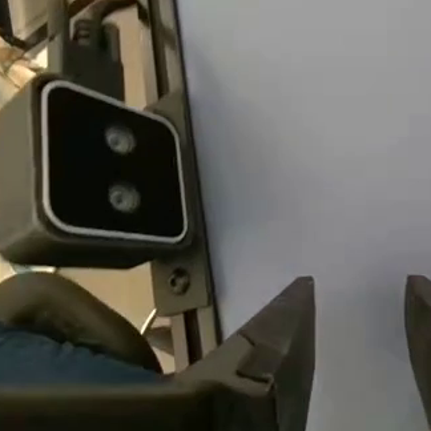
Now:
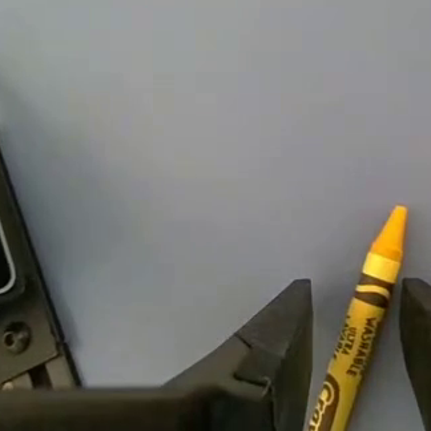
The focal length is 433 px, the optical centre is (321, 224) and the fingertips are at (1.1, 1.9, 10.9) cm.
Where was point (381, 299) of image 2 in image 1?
out of view
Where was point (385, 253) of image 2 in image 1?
out of view
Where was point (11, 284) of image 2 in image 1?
[182, 235]
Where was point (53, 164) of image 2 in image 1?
[229, 136]
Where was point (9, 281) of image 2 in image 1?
[182, 232]
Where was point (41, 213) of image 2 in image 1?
[213, 178]
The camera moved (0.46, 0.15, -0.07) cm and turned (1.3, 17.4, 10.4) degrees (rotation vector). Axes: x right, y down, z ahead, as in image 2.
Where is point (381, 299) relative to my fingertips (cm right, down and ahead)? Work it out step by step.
Match in image 1: out of view, so can't triangulate
Depth ~ 10.4 cm
Right of the camera = (x - centre x) * depth / focal length = (381 - 321) * 10.4 / 433 = 1.4 cm
Down from the camera = (y - centre y) * depth / focal length = (299 - 224) * 10.4 / 433 = 1.8 cm
From the fingertips = (right, down, depth) - fingertips = (1.4, 1.8, 10.4) - (1.1, 1.9, 10.9) = (0.3, -0.1, -0.5) cm
Between the fingers? yes
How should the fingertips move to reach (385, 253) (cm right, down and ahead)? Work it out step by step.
Match in image 1: out of view, so can't triangulate
Depth ~ 10.4 cm
Right of the camera = (x - centre x) * depth / focal length = (385 - 321) * 10.4 / 433 = 1.5 cm
Down from the camera = (y - centre y) * depth / focal length = (253 - 224) * 10.4 / 433 = 0.7 cm
From the fingertips = (right, down, depth) - fingertips = (1.5, 0.7, 10.4) - (1.1, 1.9, 10.9) = (0.4, -1.2, -0.5) cm
Between the fingers? maybe
